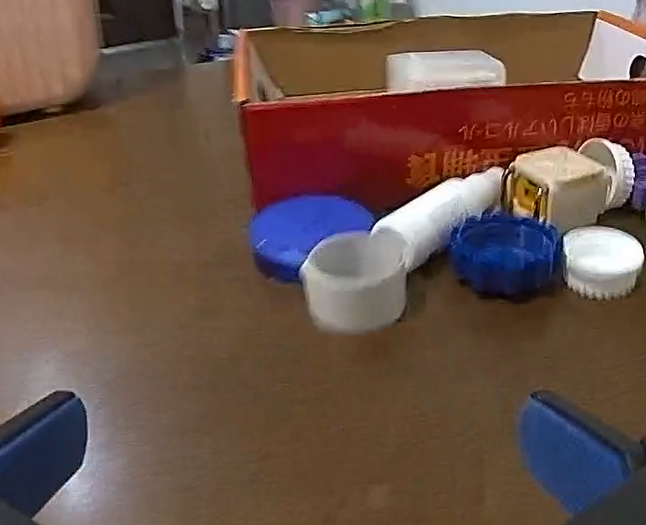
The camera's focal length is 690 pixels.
- Is the grey cup or pixel (319,423) the nearer one? Not visible? Then just say can't see it.
- Pixel (319,423)
- Give a pixel on the white tube, and its distance along the optical axis in millimeters. Not visible? Then just say can't see it.
- (438,212), 321 mm
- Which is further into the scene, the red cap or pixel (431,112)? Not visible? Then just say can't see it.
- can't see it
- What is the depth value of the beige cube? A rough figure will do. Not visible? Then just say can't see it.
- 332 mm
